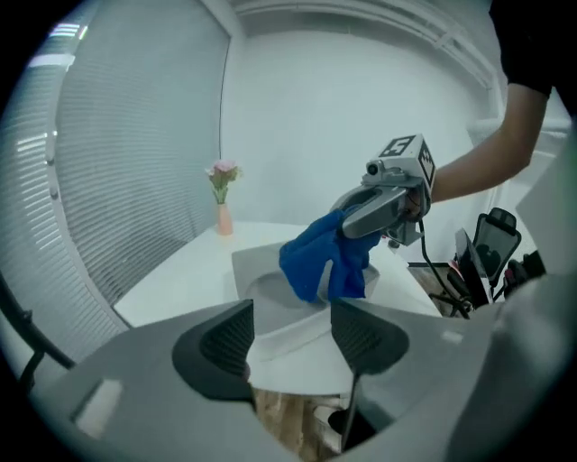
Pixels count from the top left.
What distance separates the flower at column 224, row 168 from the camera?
I'd estimate 46.5 cm.
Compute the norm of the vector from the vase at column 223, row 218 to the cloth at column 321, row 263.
I'd say 49.0 cm.
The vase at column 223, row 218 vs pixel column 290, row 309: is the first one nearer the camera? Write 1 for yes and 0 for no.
0
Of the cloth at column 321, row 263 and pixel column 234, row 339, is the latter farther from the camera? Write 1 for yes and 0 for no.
0
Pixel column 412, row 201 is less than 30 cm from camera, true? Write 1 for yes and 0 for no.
1
